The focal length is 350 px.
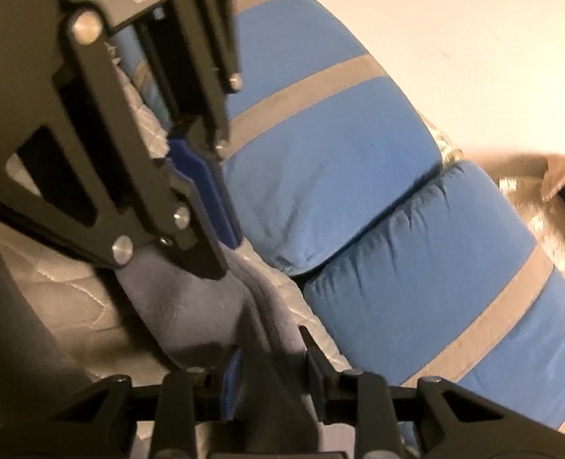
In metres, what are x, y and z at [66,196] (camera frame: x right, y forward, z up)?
(-0.048, 0.069, 0.009)

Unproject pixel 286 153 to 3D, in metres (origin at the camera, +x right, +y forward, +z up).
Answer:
(0.005, 0.446, 0.096)

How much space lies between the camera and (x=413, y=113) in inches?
19.74

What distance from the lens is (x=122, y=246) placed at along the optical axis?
0.081 metres

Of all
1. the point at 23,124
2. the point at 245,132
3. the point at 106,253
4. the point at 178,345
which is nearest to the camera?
the point at 23,124

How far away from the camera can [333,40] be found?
493 millimetres

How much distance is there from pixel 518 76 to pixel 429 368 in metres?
0.767

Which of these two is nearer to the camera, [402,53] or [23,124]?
[23,124]

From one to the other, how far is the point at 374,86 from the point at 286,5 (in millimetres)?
203

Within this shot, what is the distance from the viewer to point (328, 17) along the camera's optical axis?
0.511m

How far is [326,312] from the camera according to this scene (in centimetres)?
41.9

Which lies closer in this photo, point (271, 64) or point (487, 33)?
point (271, 64)

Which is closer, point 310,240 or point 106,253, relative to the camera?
point 106,253

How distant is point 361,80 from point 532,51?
2.037 ft

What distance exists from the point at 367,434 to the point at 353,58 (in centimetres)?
53.2

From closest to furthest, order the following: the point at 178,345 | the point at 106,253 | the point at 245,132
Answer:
1. the point at 106,253
2. the point at 178,345
3. the point at 245,132

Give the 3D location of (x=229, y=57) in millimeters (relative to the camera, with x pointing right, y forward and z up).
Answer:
(-19, 118, 63)

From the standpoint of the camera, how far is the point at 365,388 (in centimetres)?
8.2

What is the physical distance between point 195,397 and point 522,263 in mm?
464

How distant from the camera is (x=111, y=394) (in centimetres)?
7.3

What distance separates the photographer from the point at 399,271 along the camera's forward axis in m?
0.408

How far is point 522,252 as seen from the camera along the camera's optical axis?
402mm

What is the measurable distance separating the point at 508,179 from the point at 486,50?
1.501ft
